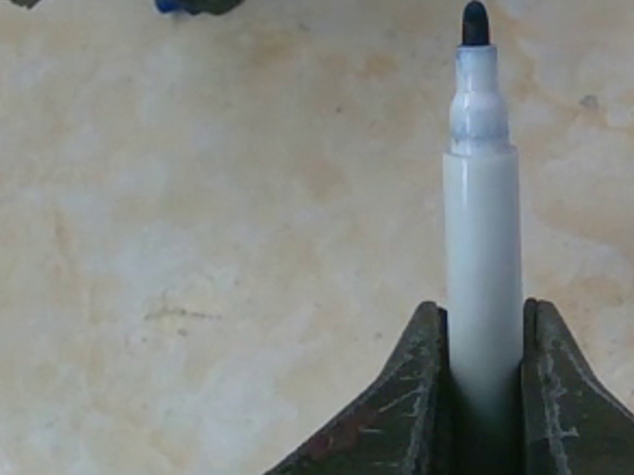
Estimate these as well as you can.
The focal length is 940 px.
camera to the white pen seen at (480, 202) distance pls
Roughly is fine. Write numbers in words. Eleven centimetres.
How far is the spot at pixel (261, 367) from me, looking through this camera? Roughly is fine. Write numbers in words. Thirty-five centimetres.
What distance is the spot at pixel (582, 116) from the camera at? Roughly is fine. Write numbers in words. Thirty-two centimetres.
The spot at pixel (391, 133) — depth? Roughly is fine. Write numbers in words. Thirty-five centimetres.
Estimate the distance that separates the white pen seen at (480, 202) and the spot at pixel (22, 387). Roughly is fine. Write numbers in words. Thirty-two centimetres.
Looking at this photo, is the spot at pixel (194, 283) farther from the camera than the spot at pixel (5, 103)? No.
what's the real distance the spot at pixel (261, 367) to the spot at pixel (90, 196)
Roughly is fine. Write numbers in words. Eleven centimetres.
